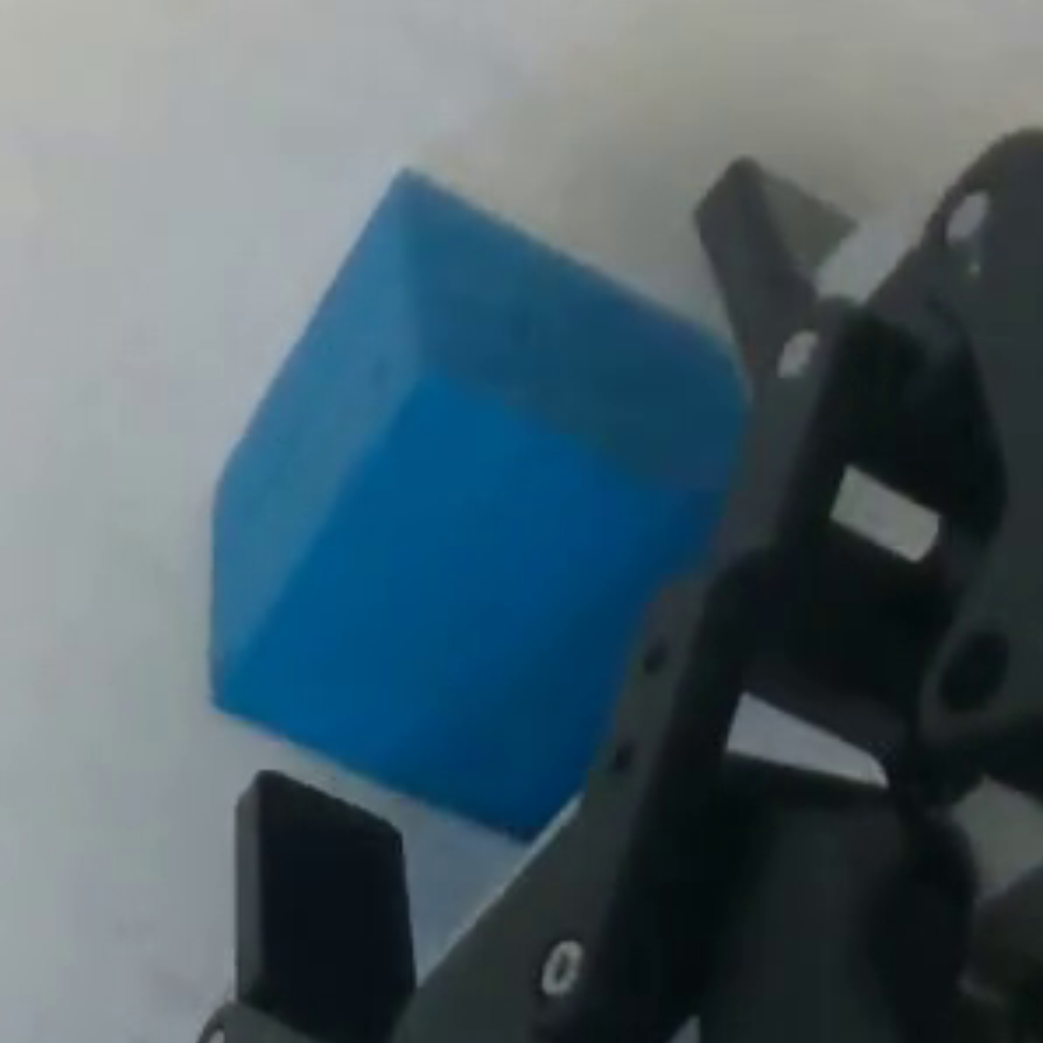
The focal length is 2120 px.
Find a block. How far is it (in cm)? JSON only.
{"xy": [484, 456], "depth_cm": 22.2}
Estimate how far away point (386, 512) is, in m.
0.226
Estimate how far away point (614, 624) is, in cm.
23.4
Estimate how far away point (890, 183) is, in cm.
25.6
